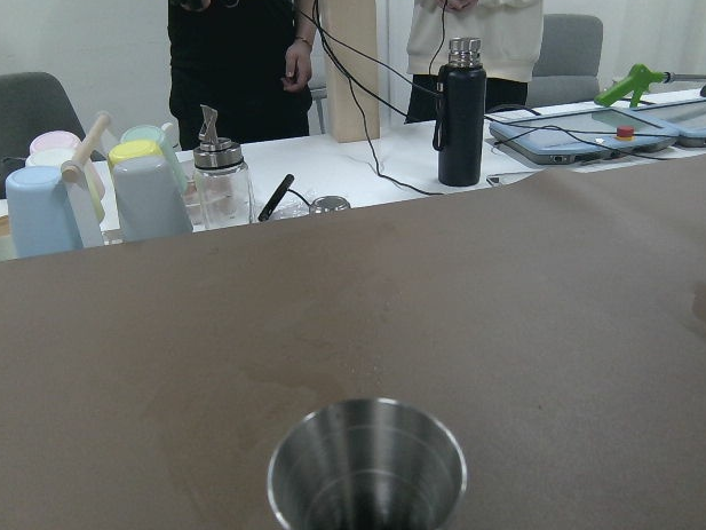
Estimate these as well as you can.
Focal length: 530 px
Q: Which one is less deep in the scene, the spot at (399, 469) or the spot at (529, 26)?
A: The spot at (399, 469).
Q: Tell me how far it is between the spot at (68, 192) and the spot at (112, 416). [centimetres]
A: 28.7 centimetres.
Q: Check whether the distance from the camera to the spot at (71, 464) exceeds 18 centimetres. (Y/N)
A: Y.
Q: Depth reading at the spot at (68, 192) (centimetres)?
A: 51.1 centimetres.
Q: What is the Euclidean distance between the spot at (413, 427) and the spot at (529, 26) (centimetres)?
A: 152.4 centimetres.
